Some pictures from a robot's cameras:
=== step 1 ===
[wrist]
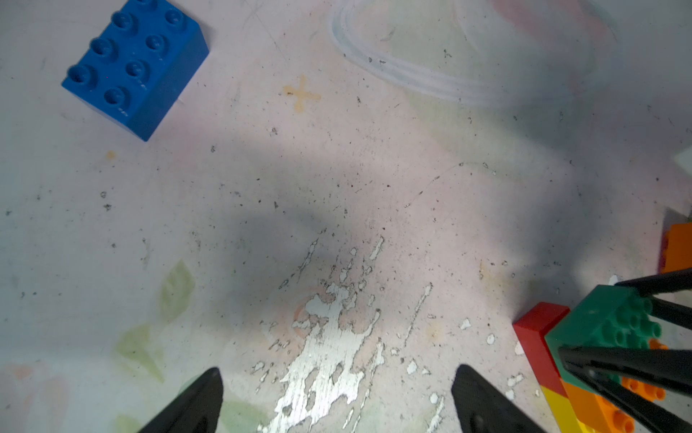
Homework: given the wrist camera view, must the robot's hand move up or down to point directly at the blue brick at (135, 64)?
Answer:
Up
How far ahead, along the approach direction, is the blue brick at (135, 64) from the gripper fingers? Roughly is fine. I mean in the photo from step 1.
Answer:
8 cm
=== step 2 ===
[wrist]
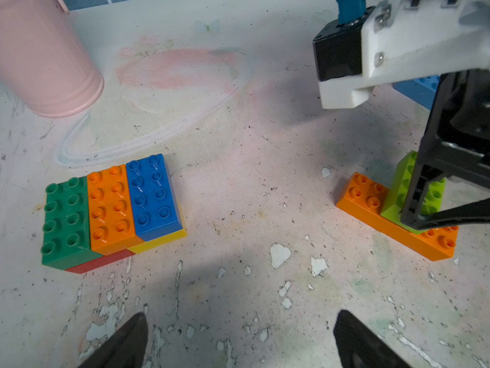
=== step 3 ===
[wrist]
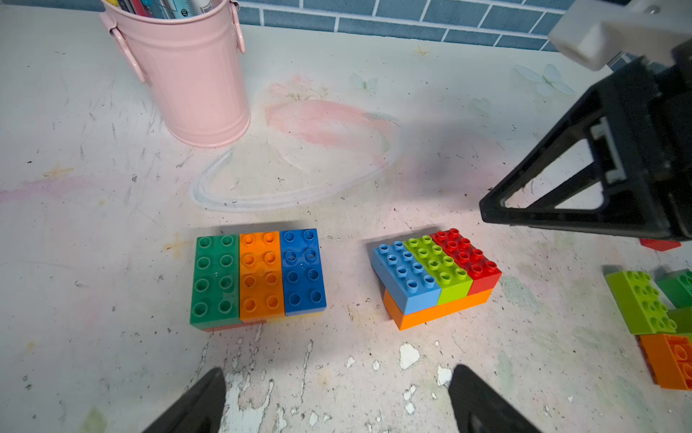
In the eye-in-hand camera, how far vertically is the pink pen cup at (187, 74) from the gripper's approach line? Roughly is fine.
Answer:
Up by 11 cm
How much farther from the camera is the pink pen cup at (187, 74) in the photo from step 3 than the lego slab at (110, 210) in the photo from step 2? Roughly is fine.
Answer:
4 cm
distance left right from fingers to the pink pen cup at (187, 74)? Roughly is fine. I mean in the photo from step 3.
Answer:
Left by 13 cm
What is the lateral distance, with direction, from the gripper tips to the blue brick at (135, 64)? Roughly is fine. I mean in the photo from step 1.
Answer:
Left by 10 cm
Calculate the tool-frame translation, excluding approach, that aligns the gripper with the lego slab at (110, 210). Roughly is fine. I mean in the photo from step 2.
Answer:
Left by 10 cm / up by 1 cm
